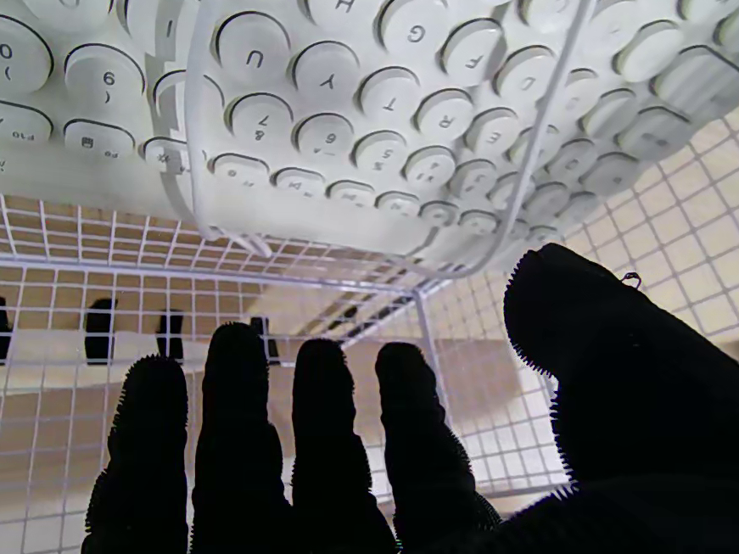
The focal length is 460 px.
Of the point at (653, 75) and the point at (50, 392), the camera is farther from the point at (50, 392).
